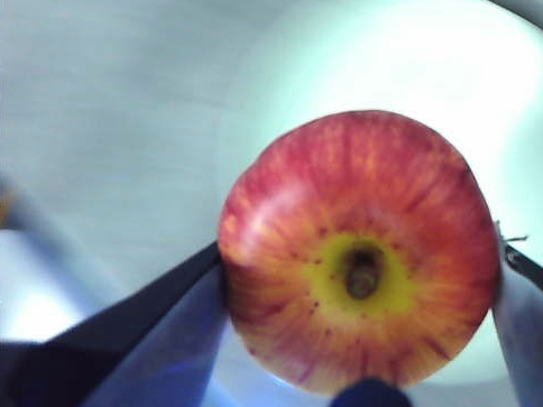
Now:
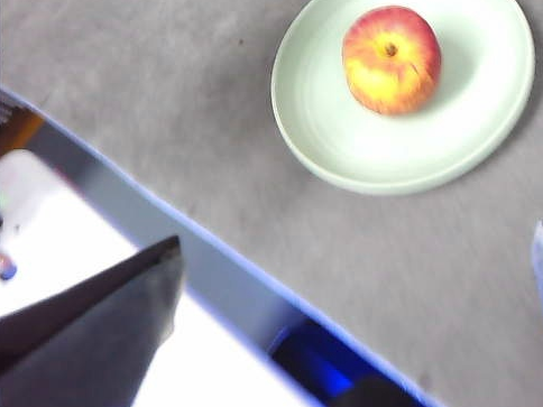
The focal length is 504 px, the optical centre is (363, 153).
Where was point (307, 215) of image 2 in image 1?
hidden
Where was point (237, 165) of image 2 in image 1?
hidden
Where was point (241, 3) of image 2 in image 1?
[207, 43]
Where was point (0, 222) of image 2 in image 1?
out of view
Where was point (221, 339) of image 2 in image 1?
out of view
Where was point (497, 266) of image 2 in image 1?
out of view
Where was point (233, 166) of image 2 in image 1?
hidden
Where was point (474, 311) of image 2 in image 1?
out of view
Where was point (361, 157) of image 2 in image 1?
hidden
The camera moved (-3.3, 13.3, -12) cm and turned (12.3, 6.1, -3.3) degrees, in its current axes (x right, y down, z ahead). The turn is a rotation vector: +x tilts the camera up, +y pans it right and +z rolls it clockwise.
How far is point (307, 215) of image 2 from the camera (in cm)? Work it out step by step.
In image 1: hidden, so can't triangulate
Depth by eye ≈ 37.8 cm
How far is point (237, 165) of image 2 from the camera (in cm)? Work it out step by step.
In image 1: hidden, so can't triangulate
Depth by eye ≈ 41.1 cm
